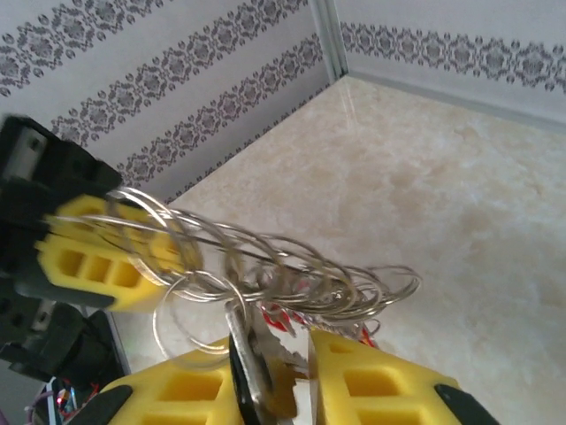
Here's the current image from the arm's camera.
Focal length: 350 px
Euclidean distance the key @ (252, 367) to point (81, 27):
69 cm
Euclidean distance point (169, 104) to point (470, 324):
66 cm
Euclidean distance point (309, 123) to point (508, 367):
57 cm
